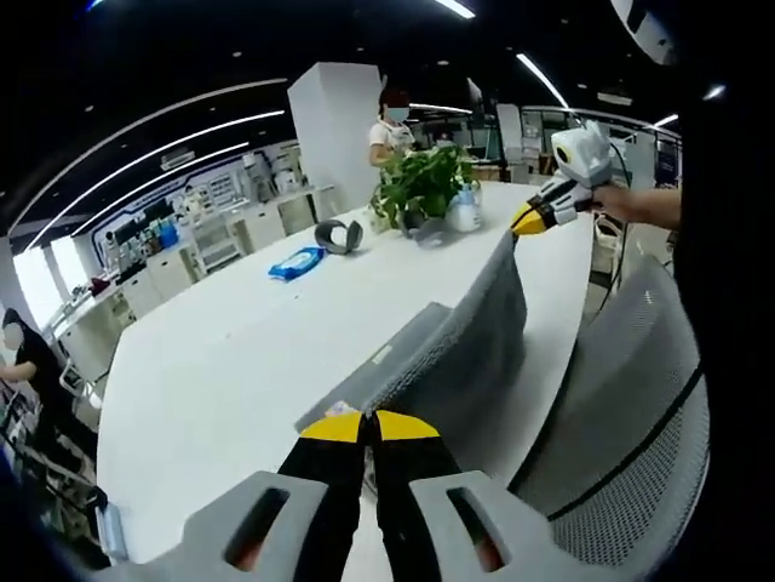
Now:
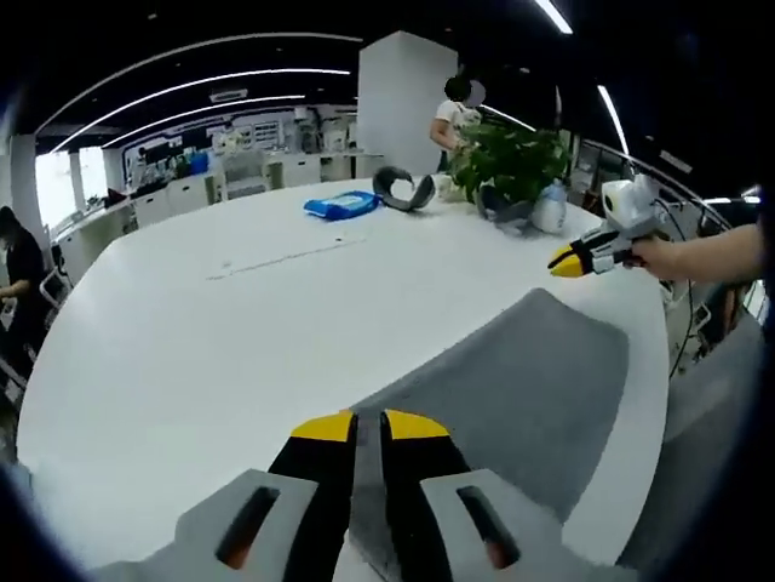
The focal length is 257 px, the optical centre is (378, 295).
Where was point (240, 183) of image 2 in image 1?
[212, 248]
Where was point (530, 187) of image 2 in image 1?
[438, 202]
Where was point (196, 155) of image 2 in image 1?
[163, 227]
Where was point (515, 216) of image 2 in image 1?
[432, 231]
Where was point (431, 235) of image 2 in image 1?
[362, 272]
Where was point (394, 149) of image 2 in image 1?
[342, 178]
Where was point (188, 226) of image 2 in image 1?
[185, 307]
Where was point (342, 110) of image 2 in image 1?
[287, 146]
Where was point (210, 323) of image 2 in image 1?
[228, 373]
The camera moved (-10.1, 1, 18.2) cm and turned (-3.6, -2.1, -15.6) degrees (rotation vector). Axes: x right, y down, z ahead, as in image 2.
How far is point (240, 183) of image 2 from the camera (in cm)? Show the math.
Same point in image 1: (212, 248)
Lens distortion: too large to triangulate
Estimated depth ≈ 211.5 cm
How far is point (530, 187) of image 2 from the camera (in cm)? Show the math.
Same point in image 1: (438, 202)
Lens distortion: too large to triangulate
Estimated depth ≈ 52.7 cm
